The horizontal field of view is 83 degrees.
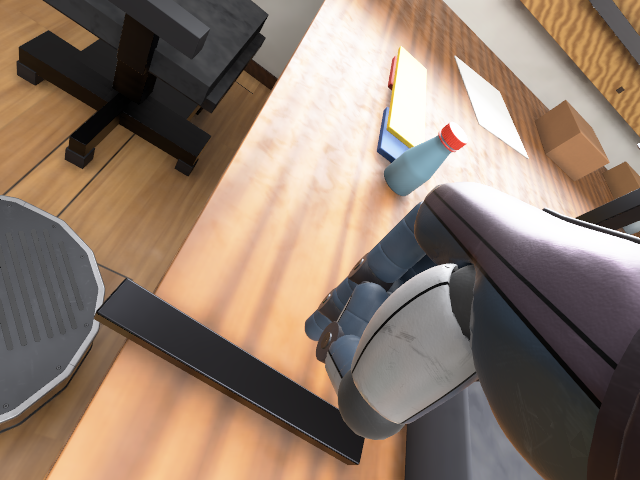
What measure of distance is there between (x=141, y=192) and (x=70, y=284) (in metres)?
0.545

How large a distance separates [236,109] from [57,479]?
175.3 centimetres

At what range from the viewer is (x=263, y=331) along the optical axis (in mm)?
352

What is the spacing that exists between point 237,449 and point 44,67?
4.697 feet

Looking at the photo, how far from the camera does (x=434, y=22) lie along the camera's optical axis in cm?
123.7

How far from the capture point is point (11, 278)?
2.516ft

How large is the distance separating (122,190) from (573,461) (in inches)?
55.90

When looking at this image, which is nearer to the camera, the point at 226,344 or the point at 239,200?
the point at 226,344

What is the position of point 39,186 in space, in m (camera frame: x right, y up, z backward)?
(-0.865, 0.165, -1.109)

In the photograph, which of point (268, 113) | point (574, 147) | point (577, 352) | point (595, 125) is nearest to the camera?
point (577, 352)

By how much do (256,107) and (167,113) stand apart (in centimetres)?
59.5

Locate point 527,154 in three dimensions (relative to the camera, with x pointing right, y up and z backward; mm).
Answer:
(666, 275, -1155)

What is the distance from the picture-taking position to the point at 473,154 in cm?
88.5

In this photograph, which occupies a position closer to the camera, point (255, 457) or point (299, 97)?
point (255, 457)

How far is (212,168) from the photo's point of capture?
1.521m

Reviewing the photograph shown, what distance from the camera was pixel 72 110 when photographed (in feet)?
4.206

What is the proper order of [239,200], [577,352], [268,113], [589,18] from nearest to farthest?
[577,352] < [239,200] < [268,113] < [589,18]

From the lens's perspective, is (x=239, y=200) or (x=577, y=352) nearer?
(x=577, y=352)

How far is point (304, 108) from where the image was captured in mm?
563

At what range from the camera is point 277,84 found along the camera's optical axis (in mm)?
551

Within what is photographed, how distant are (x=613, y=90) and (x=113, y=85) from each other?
2.054 m

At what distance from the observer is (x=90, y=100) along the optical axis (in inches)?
49.19

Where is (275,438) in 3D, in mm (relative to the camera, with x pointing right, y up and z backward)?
(-39, -173, -313)
